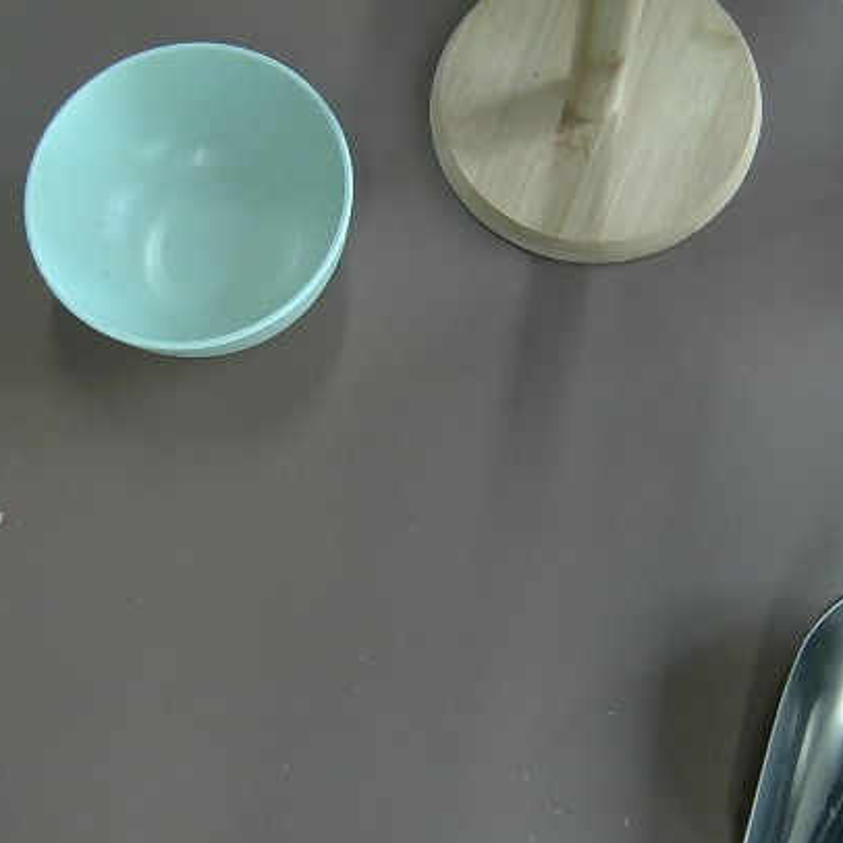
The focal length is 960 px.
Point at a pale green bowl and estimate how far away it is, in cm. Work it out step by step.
Location: (187, 192)
Opposite edges: (25, 199), (351, 199)
Apparent size = 351 - 25 = 326 px
Real size ≈ 13.3 cm
Distance from the camera = focal length * real size / apparent size = 960 * 13.3 / 326 = 39.2 cm
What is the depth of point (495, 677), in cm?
40.2
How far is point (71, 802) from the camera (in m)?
0.401
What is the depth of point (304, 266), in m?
0.414
